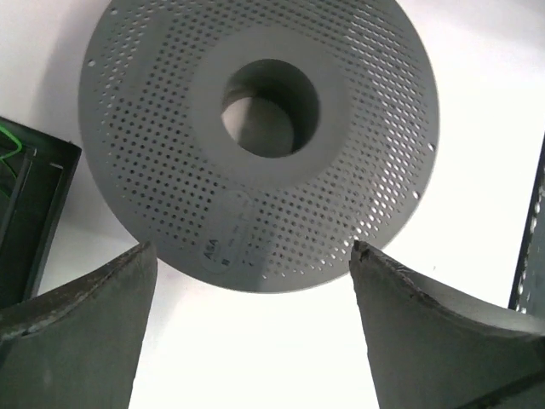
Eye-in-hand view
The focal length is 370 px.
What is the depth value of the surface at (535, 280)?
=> It's 30 cm away.
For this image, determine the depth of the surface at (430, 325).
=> The camera is 8 cm from the surface at (430, 325).
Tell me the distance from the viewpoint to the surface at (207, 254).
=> Depth: 19 cm.
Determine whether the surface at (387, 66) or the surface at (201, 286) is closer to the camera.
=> The surface at (387, 66) is closest.
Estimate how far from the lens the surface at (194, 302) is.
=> Roughly 25 cm from the viewpoint.
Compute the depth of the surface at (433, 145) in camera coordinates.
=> Roughly 22 cm from the viewpoint.
